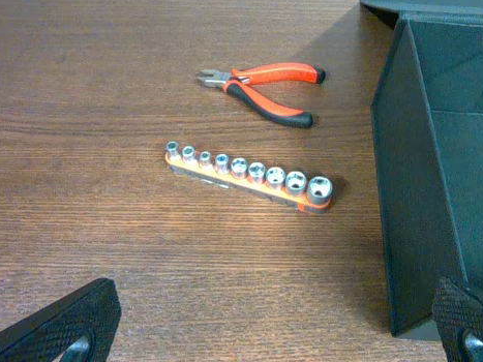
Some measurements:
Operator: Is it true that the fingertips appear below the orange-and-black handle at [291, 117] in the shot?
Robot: yes
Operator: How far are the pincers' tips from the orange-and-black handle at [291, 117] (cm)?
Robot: approx. 18.7cm
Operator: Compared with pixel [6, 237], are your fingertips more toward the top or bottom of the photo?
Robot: bottom
